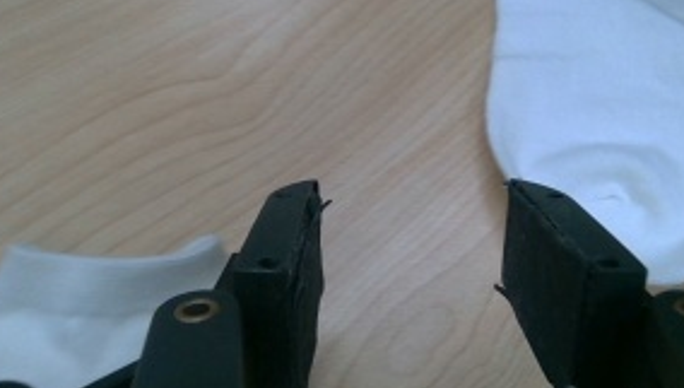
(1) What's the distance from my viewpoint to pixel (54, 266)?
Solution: approximately 14.3 centimetres
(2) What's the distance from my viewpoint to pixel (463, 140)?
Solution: approximately 18.0 centimetres
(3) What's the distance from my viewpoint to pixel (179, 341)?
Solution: approximately 6.5 centimetres
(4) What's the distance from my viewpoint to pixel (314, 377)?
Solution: approximately 14.2 centimetres
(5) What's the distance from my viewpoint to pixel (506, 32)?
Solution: approximately 20.4 centimetres
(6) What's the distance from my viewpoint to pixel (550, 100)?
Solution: approximately 18.2 centimetres
